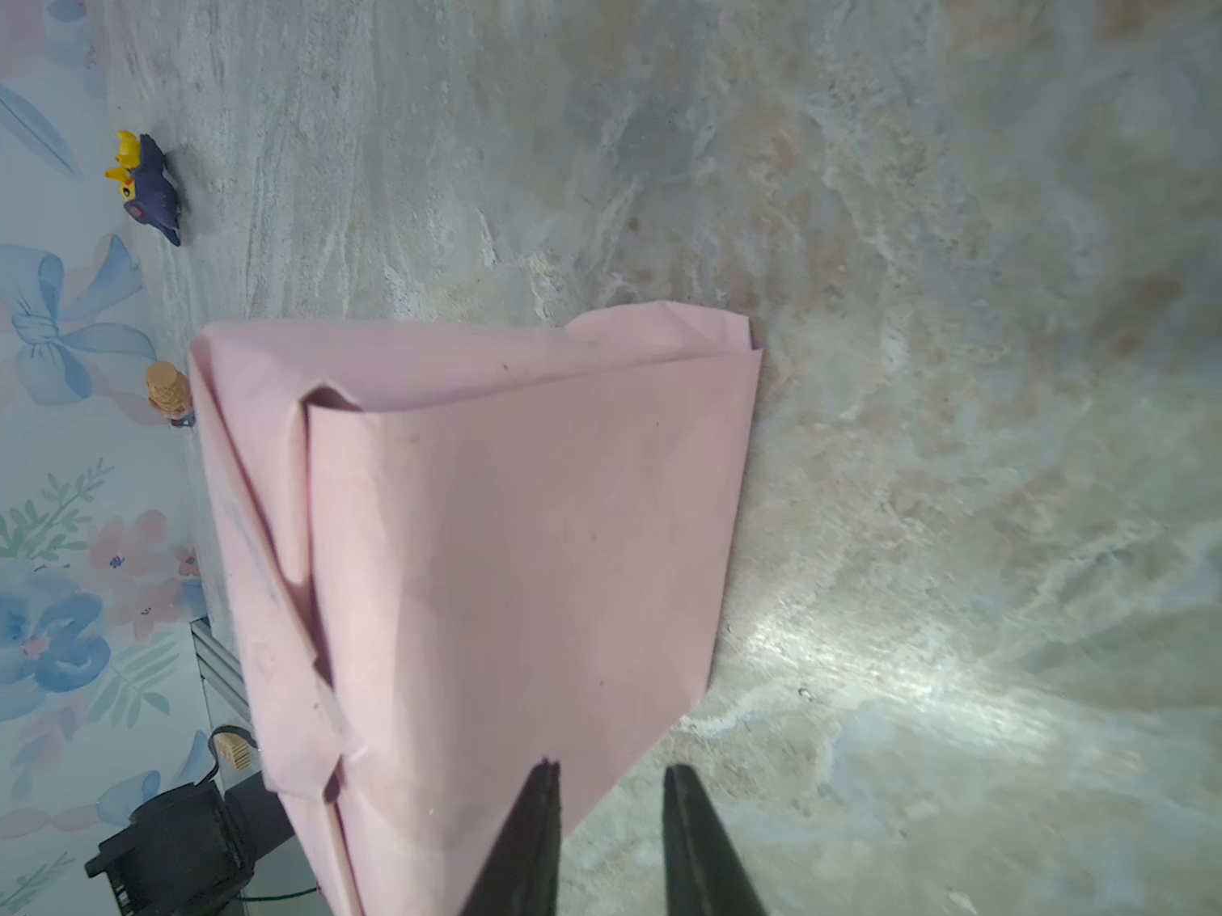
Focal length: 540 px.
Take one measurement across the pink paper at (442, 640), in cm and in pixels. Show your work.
Physical size: about 14.4 cm
Opposite edges: (239, 650), (716, 627)
Size in pixels = sqrt((716 - 239)^2 + (650 - 627)^2) = 478 px
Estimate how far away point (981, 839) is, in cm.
17.4
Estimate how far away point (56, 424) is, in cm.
55.5
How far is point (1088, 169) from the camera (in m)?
0.131
